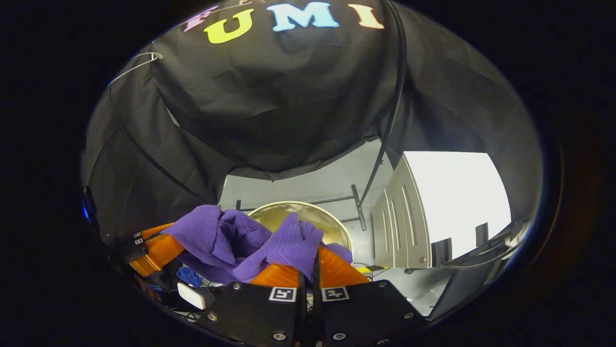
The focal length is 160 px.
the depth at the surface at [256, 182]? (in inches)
~40.6 in
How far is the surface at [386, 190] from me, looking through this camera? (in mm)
~578 mm
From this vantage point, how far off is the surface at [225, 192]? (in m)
~1.018 m
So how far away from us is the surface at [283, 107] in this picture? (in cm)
~76.4 cm
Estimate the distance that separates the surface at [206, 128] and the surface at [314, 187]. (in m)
~0.845 m
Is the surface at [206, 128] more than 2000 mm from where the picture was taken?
no
